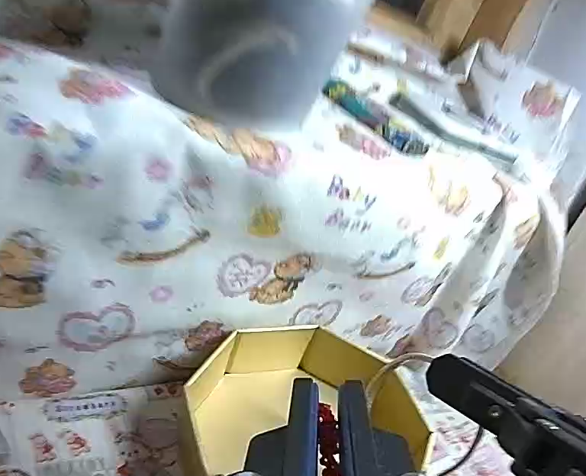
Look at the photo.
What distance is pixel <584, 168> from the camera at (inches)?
The depth is 13.5 in.
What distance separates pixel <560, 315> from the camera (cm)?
Roughly 35.7 cm.
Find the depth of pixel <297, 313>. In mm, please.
267 mm from the camera.
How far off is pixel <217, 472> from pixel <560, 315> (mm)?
Close to 313 mm.
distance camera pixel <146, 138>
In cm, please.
I'd estimate 15.9 cm.
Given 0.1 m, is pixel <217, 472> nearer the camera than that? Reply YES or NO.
NO
